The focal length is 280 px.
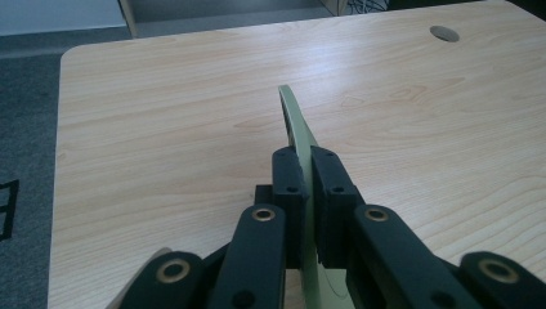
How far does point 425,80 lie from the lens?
0.372 m

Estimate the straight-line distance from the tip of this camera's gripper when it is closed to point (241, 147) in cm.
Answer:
16.4

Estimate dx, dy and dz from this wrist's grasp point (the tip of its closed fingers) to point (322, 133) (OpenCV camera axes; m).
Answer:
(0.042, -0.030, 0.180)

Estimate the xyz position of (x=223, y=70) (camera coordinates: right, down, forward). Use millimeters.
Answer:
(-61, -103, 341)

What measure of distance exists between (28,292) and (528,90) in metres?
1.145

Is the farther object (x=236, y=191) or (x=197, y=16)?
(x=197, y=16)

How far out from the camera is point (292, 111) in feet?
0.429

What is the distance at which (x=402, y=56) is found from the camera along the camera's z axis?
40.3cm

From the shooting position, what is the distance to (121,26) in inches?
50.96

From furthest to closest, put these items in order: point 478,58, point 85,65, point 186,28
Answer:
point 186,28, point 478,58, point 85,65

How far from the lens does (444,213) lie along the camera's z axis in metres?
0.250

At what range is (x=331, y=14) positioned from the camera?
1646 mm

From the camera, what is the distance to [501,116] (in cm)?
34.2

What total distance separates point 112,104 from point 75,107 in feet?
0.115

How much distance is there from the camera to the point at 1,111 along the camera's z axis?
107.0cm

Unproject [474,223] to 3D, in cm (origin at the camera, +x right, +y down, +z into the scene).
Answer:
(17.9, 6.1, 24.7)

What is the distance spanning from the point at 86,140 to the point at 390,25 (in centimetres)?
46.2

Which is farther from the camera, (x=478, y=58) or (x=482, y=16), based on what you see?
(x=482, y=16)

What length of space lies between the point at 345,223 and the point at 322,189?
1.1 cm

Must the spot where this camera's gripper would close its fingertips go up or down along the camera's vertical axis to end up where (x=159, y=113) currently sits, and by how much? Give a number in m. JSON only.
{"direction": "up", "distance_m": 0.049}

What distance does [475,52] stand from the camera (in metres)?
0.431

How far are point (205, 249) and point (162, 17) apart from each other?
5.150 feet

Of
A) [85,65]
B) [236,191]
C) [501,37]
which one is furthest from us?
[501,37]

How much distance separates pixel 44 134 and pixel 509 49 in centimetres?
136.0

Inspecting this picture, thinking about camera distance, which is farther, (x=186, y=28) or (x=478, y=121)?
(x=186, y=28)

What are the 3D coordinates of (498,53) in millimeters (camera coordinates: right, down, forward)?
(355, -160, 436)

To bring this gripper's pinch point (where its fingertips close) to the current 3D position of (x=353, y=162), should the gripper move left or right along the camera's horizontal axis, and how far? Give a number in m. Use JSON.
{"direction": "right", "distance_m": 0.069}
